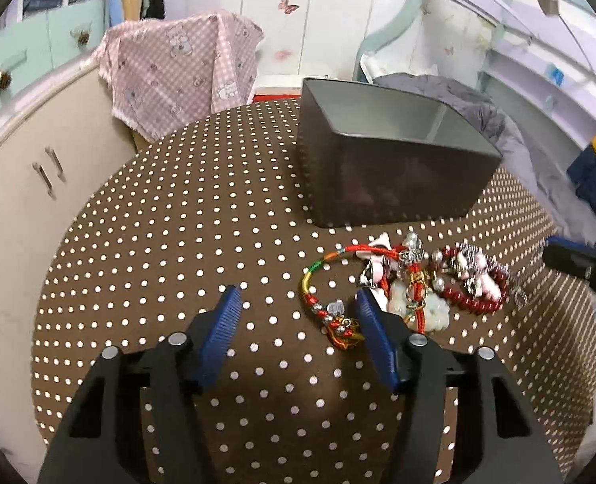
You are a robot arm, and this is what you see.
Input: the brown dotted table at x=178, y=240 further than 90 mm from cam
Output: Yes
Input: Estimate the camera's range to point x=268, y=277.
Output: 134 mm
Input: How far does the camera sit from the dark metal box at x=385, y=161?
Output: 119 mm
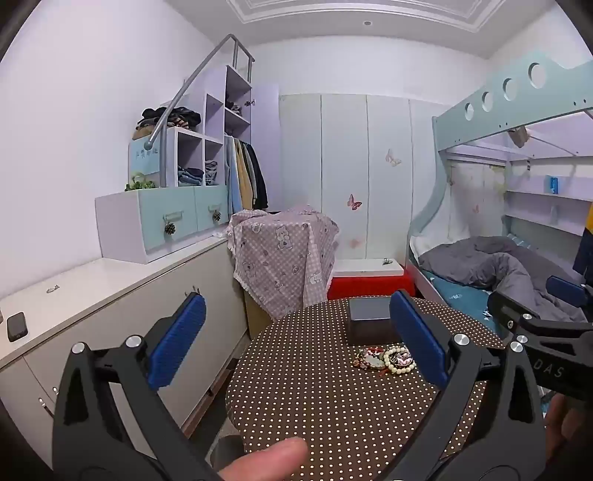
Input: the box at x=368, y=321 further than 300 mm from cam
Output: Yes
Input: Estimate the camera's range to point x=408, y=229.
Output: 1833 mm
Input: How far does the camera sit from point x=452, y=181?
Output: 1677 mm
